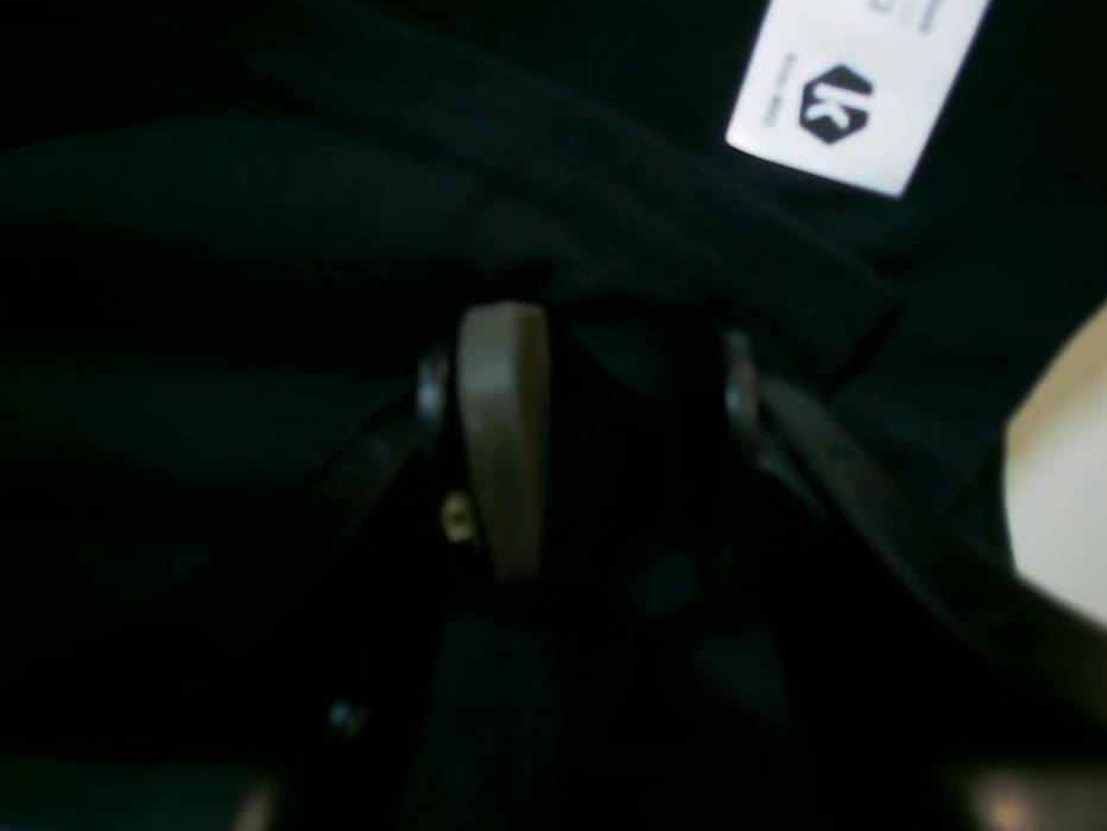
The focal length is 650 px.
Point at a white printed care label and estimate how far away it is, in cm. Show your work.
Position in the image: (827, 121)
Edges: (763, 26), (949, 91)
Apparent size = sqrt((949 - 763)**2 + (91 - 26)**2) = 197 px
Physical size ~ 3.4 cm
Depth = focal length * physical size / apparent size = 650 * 3.4 / 197 = 11.2 cm
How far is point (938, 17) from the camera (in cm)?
11.5
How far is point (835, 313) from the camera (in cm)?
11.5
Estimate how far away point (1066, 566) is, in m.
0.137
